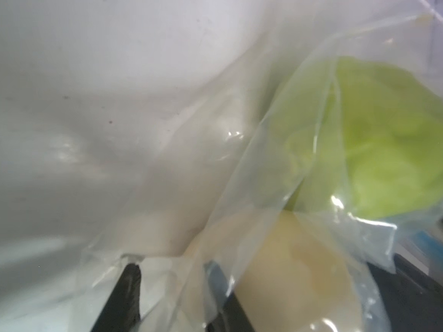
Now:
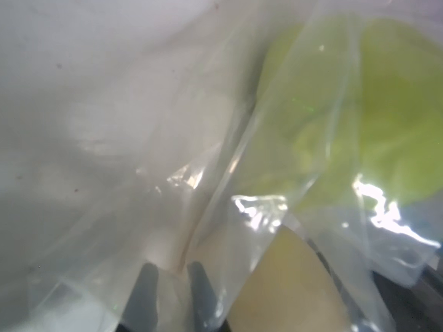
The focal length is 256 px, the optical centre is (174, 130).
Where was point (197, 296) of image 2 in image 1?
moved
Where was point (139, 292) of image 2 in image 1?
moved
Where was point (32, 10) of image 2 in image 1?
out of view
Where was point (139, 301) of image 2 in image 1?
moved
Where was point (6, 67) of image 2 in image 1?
out of view
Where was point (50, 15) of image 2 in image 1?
out of view
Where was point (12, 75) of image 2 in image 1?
out of view
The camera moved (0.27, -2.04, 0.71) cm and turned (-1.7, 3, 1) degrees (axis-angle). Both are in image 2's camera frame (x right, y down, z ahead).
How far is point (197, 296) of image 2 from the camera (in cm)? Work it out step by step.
In image 1: it moved, so can't triangulate
Depth by eye ≈ 7.6 cm
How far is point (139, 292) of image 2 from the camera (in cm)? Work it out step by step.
In image 1: it moved, so can't triangulate
Depth by eye ≈ 7.7 cm
